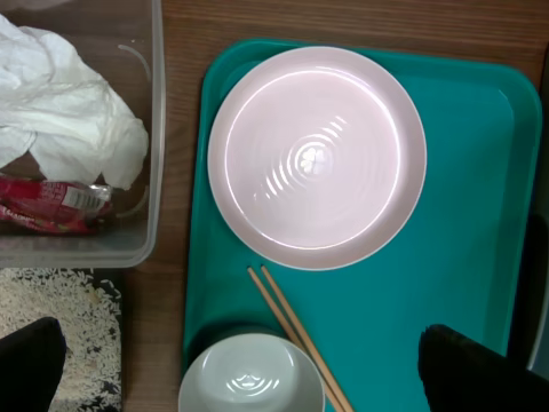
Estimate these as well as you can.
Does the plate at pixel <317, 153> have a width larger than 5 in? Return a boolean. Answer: True
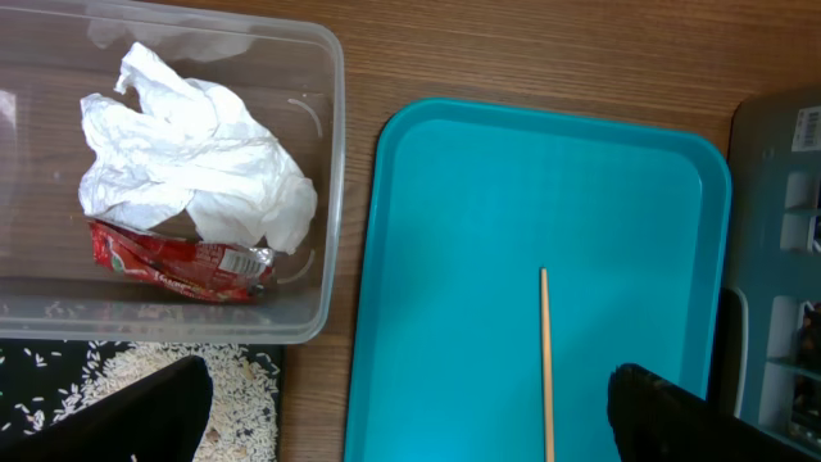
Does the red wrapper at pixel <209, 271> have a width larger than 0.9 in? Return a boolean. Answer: True
